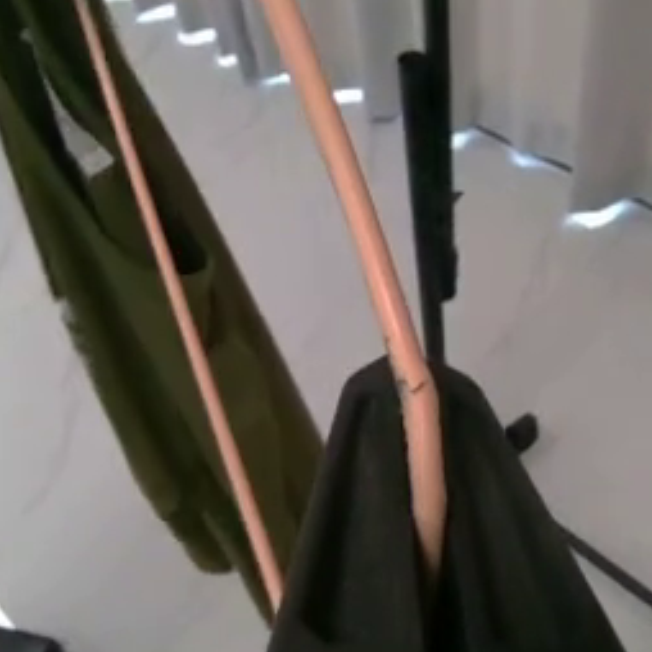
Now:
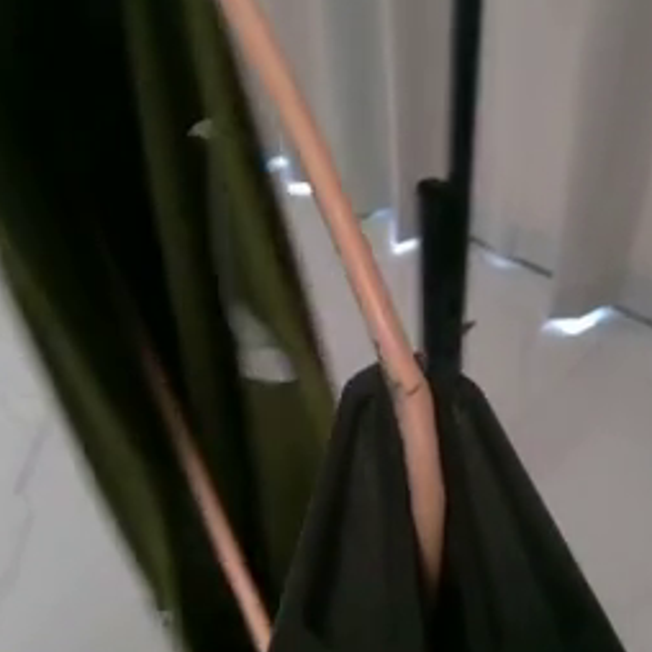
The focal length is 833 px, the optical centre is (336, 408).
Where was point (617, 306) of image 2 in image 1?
[636, 198]
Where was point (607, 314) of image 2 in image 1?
[626, 206]
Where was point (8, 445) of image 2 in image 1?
[56, 341]
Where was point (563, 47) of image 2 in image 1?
out of view
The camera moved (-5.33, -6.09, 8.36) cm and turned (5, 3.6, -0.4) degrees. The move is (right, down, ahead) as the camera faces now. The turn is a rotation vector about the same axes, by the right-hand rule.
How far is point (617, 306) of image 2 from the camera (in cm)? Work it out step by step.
Same point in image 1: (636, 198)
Lens distortion: small
With the camera's turn undone = (636, 198) rotated by (-5, -3.6, 0.4) degrees = (575, 279)
Shift in x = 575 - 617 = -42 px
Pixels from centre = 575 - 336 = 239 px
Depth = (focal length * move right - pixels from centre * move ahead) / shift = (833 * (-5.33) - 239 * 8.36) / (-42) = (-4439.89 - 1998.04) / (-42) = -6437.93 / (-42) = 153.3 cm
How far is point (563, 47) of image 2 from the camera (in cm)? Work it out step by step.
Same point in image 1: out of view, so can't triangulate
Depth: about 126.9 cm
